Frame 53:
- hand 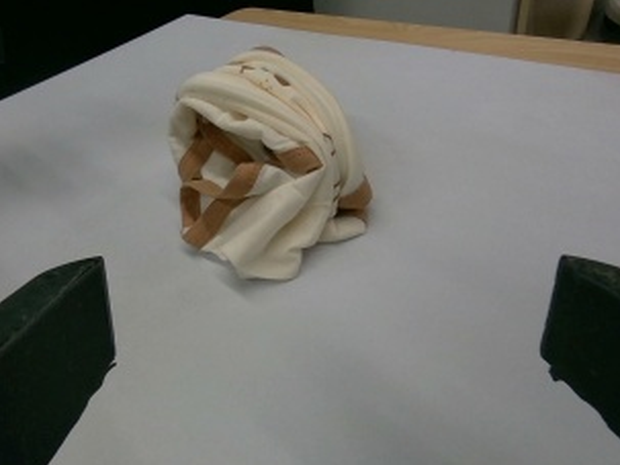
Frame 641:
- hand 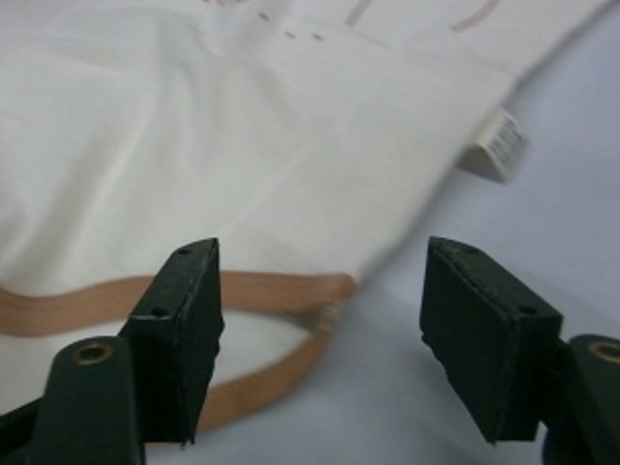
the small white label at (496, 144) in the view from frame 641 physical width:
1.6 cm.
